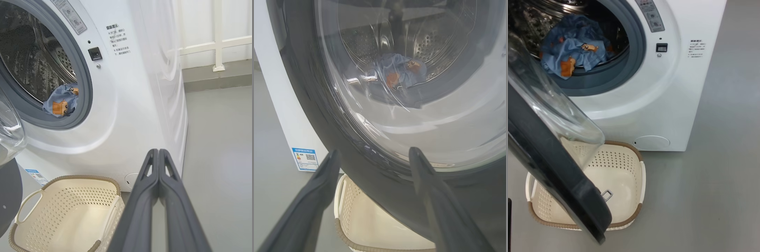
Measure how far the point at column 228, row 119 and the basket @ column 82, row 178 are from each other. ~61.7 cm
How far does the clothes @ column 61, row 103 sit from the washer @ column 126, row 104? ~25.3 cm
What's the camera depth reading for the washer @ column 126, row 104? ~34.3 cm
is the basket @ column 82, row 178 closer than 31 cm to the camera
Answer yes or no. no
How far is the clothes @ column 61, row 103 from where the picture was taken? ~51.9 cm
Is the point at column 69, row 167 or the point at column 228, row 119 the nearer one? the point at column 69, row 167
